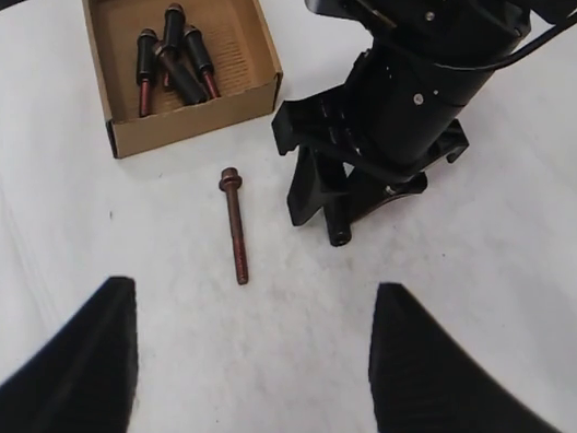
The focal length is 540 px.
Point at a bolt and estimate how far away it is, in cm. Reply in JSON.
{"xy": [232, 180], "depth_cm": 38.3}
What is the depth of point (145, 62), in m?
0.409
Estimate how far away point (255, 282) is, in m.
0.361
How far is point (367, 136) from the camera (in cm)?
30.7
